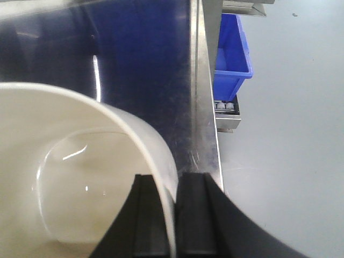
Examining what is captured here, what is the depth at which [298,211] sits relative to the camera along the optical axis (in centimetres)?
101.4

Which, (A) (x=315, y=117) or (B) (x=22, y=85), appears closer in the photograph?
(B) (x=22, y=85)

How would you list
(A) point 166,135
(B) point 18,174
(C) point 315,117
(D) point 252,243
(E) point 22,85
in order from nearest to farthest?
(D) point 252,243 < (E) point 22,85 < (B) point 18,174 < (A) point 166,135 < (C) point 315,117

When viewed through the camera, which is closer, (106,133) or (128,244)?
(128,244)

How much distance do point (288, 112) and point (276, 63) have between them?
339 mm

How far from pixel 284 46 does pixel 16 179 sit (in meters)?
1.622

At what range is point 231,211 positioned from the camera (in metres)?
0.081

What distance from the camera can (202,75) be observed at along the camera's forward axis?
387mm

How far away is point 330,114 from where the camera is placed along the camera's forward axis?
49.00 inches

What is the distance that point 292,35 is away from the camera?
1.583 meters

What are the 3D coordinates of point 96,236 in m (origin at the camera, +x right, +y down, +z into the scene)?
(-0.047, 0.073, 0.166)

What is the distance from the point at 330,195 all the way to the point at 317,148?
20.0 cm

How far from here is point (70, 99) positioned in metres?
0.124

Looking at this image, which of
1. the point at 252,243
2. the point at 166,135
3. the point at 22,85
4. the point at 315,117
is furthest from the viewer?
the point at 315,117

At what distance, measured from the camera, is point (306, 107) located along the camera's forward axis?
4.136 feet

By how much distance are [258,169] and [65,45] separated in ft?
2.964

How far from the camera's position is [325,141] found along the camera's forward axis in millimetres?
1167

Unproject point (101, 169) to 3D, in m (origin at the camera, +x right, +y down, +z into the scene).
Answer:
(-0.046, 0.033, 0.175)

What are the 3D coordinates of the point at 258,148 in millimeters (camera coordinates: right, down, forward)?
(373, 121, 1146)

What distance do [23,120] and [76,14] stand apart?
1.244 ft

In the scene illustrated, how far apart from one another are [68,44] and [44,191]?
1.077ft

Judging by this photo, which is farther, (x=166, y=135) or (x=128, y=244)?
(x=166, y=135)

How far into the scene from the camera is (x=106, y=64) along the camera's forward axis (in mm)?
406
